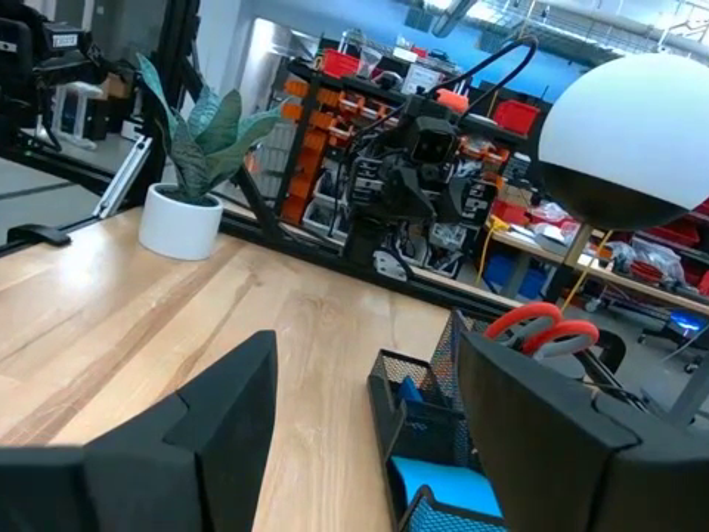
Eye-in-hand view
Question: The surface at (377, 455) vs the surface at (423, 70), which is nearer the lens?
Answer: the surface at (377, 455)

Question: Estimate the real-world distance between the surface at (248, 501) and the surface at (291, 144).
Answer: ~2637 millimetres

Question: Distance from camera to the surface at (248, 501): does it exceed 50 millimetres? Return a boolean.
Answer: true

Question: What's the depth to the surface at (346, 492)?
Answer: ~329 millimetres

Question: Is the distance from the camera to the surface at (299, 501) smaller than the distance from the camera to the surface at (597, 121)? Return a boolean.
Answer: true

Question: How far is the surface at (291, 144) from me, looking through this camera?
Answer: ~2600 millimetres

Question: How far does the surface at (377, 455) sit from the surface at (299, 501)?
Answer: ~89 millimetres

